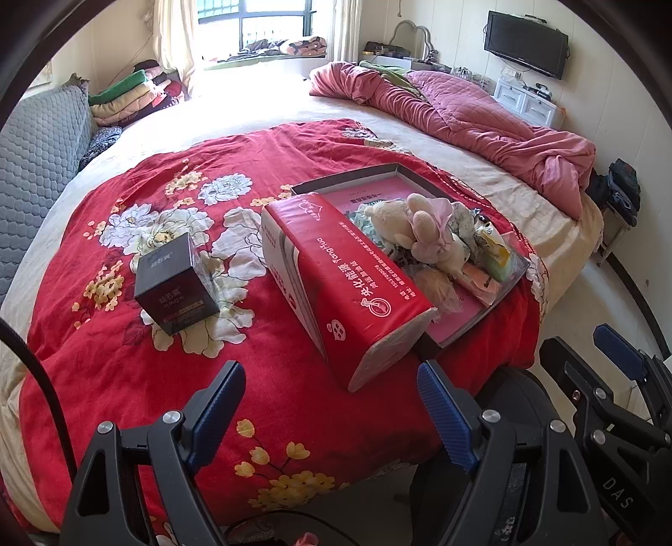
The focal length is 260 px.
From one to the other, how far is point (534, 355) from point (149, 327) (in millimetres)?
519

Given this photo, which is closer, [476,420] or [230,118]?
[476,420]

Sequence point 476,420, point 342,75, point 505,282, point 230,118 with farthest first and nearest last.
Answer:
point 342,75
point 230,118
point 505,282
point 476,420

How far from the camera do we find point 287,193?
0.403 m

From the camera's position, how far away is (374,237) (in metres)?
0.262

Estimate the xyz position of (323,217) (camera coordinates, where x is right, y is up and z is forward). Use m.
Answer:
(-0.010, 0.071, 0.234)

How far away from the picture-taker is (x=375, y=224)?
246 millimetres

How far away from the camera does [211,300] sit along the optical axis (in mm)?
257

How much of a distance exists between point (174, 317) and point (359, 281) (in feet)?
0.659

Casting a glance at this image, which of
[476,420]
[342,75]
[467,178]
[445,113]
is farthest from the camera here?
[342,75]

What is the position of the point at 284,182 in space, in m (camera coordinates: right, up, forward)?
(-0.088, 0.200, 0.427)

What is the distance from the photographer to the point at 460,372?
0.766 ft

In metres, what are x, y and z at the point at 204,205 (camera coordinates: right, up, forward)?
(-0.222, 0.152, 0.386)

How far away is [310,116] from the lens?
0.712 meters

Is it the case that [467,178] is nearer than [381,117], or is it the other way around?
[467,178]

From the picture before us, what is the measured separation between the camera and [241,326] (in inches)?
10.31

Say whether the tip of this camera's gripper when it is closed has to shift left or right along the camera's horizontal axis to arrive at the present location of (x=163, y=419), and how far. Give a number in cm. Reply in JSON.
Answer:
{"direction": "left", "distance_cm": 5.8}

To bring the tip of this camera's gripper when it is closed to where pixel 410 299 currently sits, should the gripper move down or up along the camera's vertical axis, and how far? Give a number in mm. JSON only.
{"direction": "up", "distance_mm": 31}

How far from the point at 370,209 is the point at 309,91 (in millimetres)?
1181

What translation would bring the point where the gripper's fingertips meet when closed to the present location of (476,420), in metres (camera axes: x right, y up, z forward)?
(0.048, -0.008, -0.062)

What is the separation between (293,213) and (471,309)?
0.720 ft

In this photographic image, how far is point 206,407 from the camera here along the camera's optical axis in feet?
0.258

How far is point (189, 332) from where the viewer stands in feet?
0.831

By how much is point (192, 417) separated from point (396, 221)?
226 millimetres

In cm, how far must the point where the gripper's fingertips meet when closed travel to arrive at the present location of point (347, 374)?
7.5

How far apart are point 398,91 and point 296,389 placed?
1.043m

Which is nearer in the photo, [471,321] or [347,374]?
[347,374]
